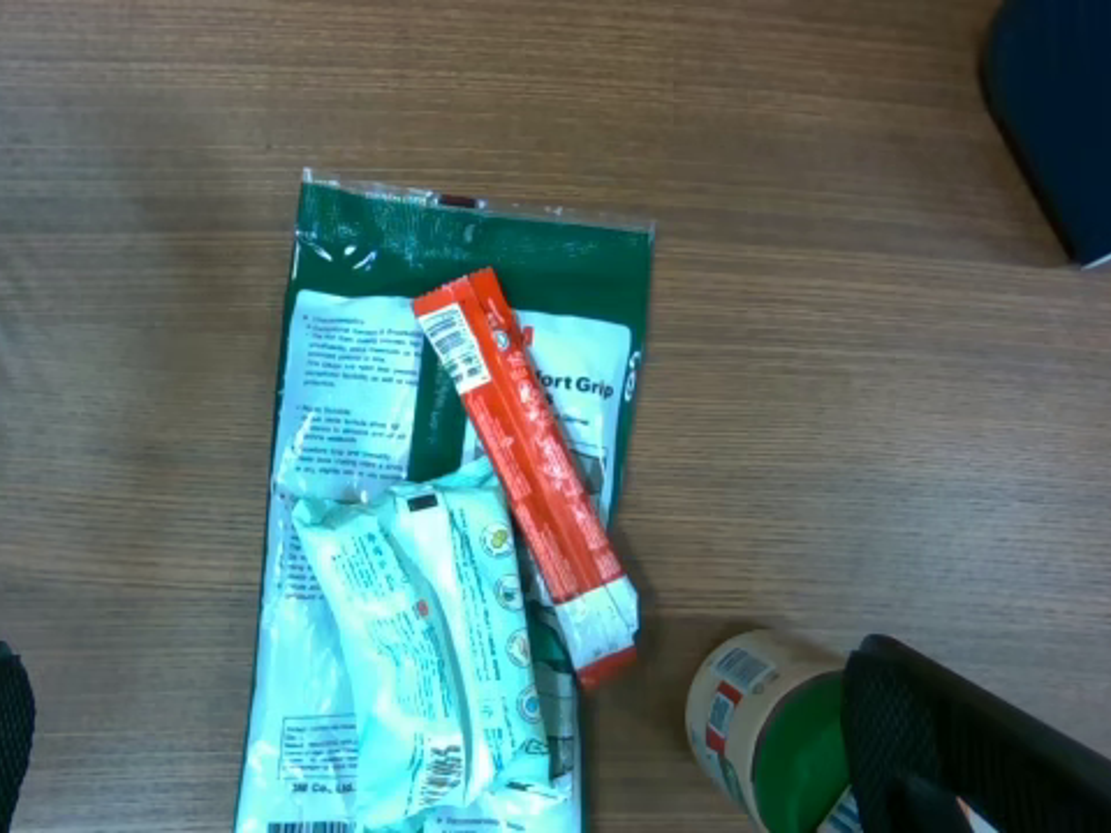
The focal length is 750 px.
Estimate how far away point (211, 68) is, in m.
0.297
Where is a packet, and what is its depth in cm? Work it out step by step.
Location: (408, 551)
Edges: (346, 660), (527, 623)
Size in the image = √((527 - 346)² + (660 - 623)²) = 185 px
Real size ≈ 6.3 cm
Distance = focal length × real size / size in the image = 750 × 6.3 / 185 = 25.5 cm
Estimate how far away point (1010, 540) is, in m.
0.314
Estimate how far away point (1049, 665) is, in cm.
31.3
